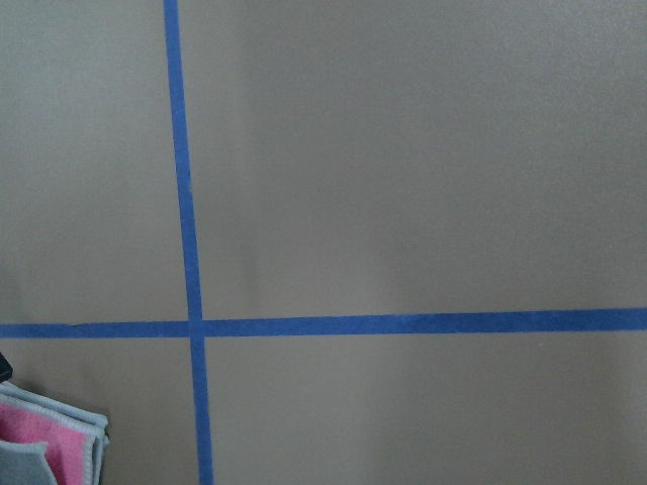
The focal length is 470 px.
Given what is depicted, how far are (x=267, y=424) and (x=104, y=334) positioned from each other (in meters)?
0.125

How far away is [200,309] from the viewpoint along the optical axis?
0.926 feet

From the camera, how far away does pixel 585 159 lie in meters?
0.219

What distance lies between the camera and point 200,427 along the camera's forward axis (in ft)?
0.924

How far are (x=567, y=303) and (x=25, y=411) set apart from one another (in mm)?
347

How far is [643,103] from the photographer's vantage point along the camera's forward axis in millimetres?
211

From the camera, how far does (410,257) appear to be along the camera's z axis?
244mm

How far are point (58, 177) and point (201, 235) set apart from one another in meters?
0.121

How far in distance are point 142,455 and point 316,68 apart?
0.260m

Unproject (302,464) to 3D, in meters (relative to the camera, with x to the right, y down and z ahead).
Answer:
(-0.012, 0.126, 0.262)

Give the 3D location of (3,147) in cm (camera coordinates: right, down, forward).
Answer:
(-23.2, -6.8, 33.6)

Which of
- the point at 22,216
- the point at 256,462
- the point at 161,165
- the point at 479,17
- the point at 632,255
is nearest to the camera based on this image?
the point at 632,255

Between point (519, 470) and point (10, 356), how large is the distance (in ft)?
1.106

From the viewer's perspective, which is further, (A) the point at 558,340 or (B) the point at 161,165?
(B) the point at 161,165

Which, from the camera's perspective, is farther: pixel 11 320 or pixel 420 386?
pixel 11 320

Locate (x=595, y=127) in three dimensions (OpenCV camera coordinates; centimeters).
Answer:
(12.7, -5.3, 21.7)

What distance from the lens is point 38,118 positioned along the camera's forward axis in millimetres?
325

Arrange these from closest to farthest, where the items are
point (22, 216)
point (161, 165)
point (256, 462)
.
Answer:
point (256, 462), point (161, 165), point (22, 216)

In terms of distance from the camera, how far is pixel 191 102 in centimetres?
28.6

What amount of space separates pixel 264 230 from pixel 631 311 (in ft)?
0.617

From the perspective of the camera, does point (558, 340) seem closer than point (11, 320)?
Yes

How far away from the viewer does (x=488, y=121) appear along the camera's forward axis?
0.232 m

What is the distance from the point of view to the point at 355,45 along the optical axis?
0.254m
